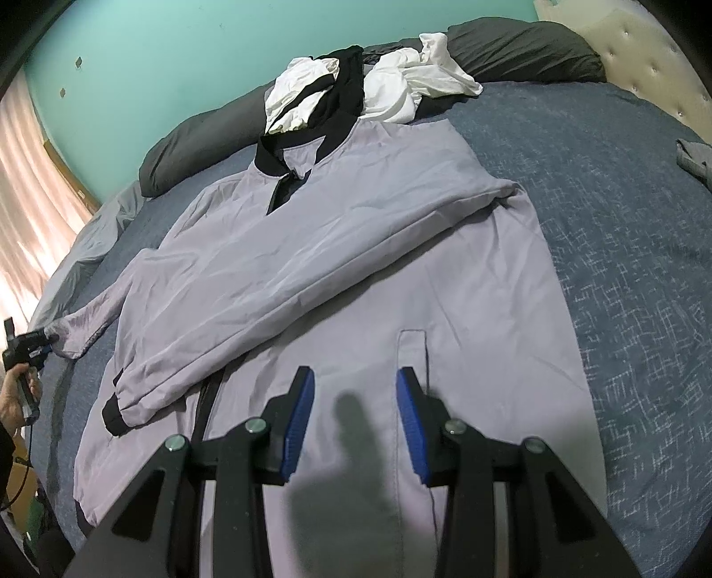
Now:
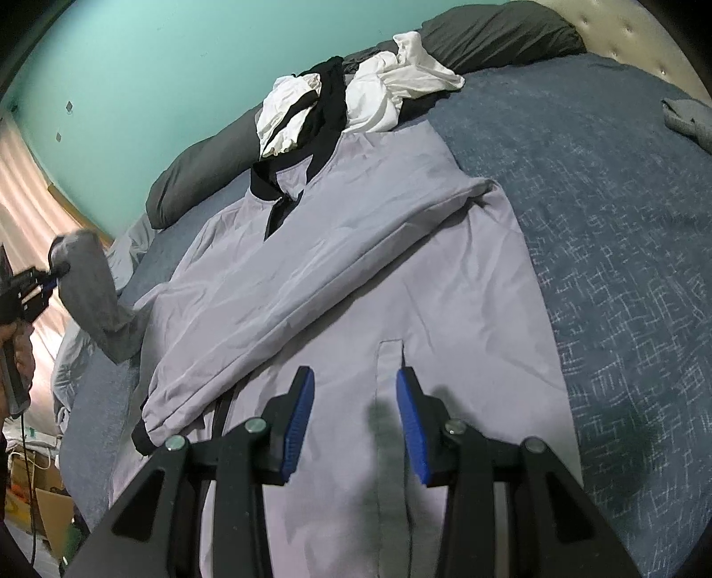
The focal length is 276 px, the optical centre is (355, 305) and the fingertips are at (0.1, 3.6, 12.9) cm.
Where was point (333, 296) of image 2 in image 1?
[351, 276]
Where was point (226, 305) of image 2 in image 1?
[219, 277]
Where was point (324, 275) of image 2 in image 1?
[344, 254]
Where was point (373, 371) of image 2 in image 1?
[392, 361]
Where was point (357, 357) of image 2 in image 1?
[373, 345]
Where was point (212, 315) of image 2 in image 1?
[203, 286]
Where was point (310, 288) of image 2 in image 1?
[327, 266]
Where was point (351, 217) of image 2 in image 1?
[370, 199]
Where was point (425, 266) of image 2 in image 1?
[448, 259]
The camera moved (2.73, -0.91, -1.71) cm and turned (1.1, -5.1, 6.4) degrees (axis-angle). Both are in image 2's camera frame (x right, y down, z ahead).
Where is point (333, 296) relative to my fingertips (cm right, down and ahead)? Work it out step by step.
Same point in image 1: (351, 276)
Lens distortion: small
With the camera's turn undone = (351, 276) rotated by (-1.1, 5.1, -6.4) degrees = (373, 281)
Parallax in x = 373 − 333 = 40 px
Pixels from centre = 373 − 355 = 18 px
Depth = (focal length × move right − pixels from centre × move ahead) ÷ parallax = (276 × 2.73 − 18 × (-1.71)) ÷ 40 = (753.48 − (-30.78)) ÷ 40 = 784.26 ÷ 40 = 19.6 cm
Right of the camera = (x − centre x) × depth ÷ focal length = (333 − 355) × 19.6 ÷ 276 = -1.6 cm
Down from the camera = (y − centre y) × depth ÷ focal length = (296 − 305) × 19.6 ÷ 276 = -0.6 cm
Offset = (right, down, depth) − fingertips = (-1.6, -0.6, 19.6) − (0.1, 3.6, 12.9) = (-1.7, -4.2, 6.7) cm
Would the fingertips close on that exact spot? no
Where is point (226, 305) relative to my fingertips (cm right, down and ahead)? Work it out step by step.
Same point in image 1: (219, 277)
Lens distortion: small
With the camera's turn undone = (219, 277) rotated by (-1.1, 5.1, -6.4) degrees = (247, 297)
Parallax in x = 247 − 226 = 21 px
Pixels from centre = 247 − 355 = -108 px
Depth = (focal length × move right − pixels from centre × move ahead) ÷ parallax = (276 × 2.73 − (-108) × (-1.71)) ÷ 21 = (753.48 − 184.68) ÷ 21 = 568.8 ÷ 21 = 27.1 cm
Right of the camera ≈ -13.9 cm
Down from the camera ≈ -0.1 cm
Offset = (right, down, depth) − fingertips = (-13.9, -0.1, 27.1) − (0.1, 3.6, 12.9) = (-14.0, -3.7, 14.2) cm
Would the fingertips close on that exact spot? no
